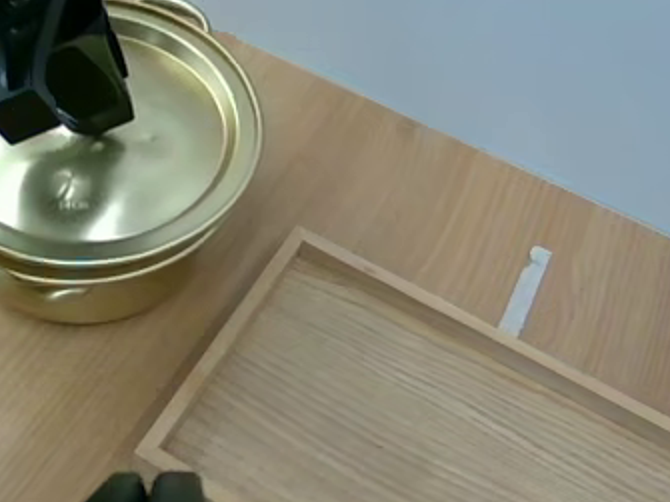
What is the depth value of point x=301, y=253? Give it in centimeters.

43.2

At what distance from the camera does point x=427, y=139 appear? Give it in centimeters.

52.7

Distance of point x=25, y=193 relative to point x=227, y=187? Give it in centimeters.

9.4

